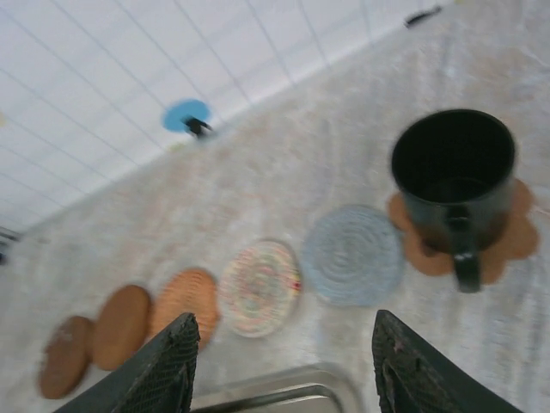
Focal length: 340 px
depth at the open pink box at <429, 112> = No open pink box in view
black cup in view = YES
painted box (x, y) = No painted box in view
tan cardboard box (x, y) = Tan cardboard box not visible
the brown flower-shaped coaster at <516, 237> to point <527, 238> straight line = 0.3 inches
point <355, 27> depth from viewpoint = 18.8 inches
